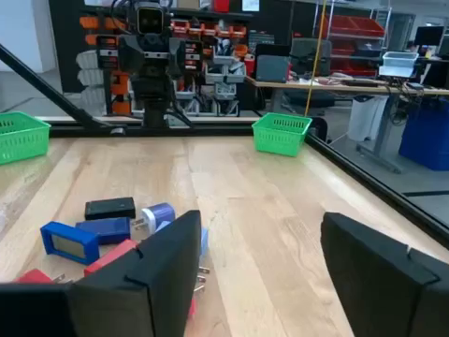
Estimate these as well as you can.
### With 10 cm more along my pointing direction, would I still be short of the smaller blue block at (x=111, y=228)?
yep

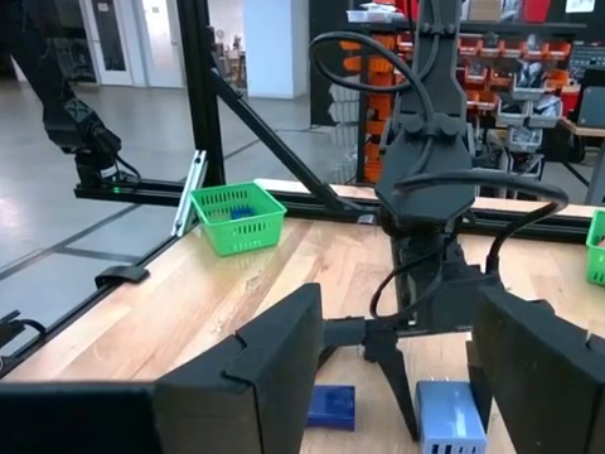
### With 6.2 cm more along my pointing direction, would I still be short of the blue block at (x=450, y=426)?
yep

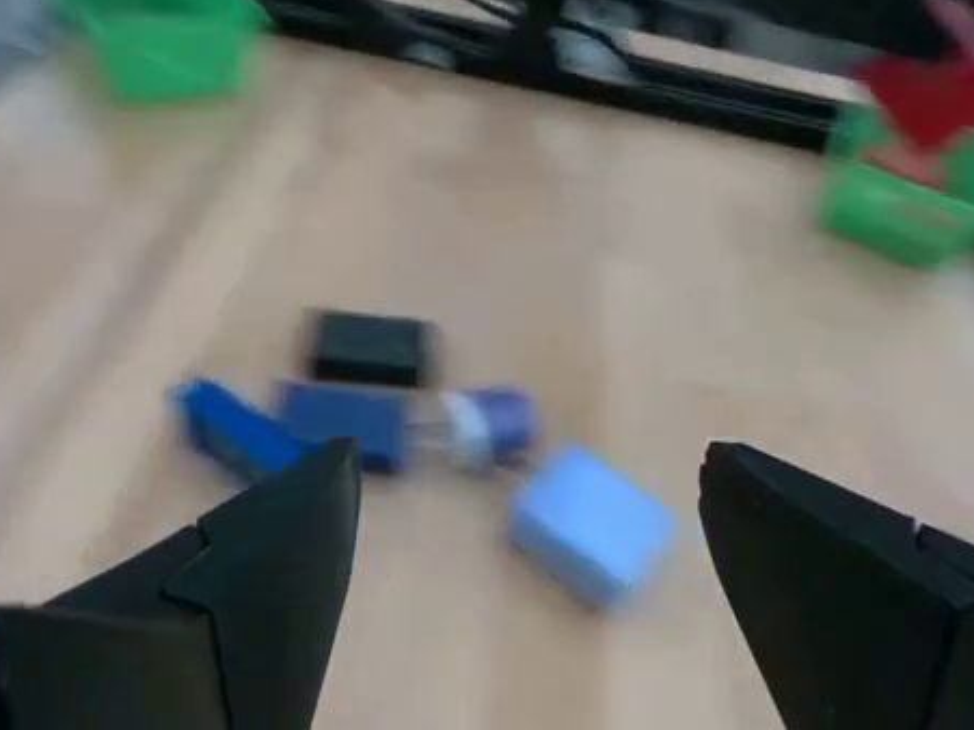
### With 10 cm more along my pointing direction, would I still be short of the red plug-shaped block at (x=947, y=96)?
yep

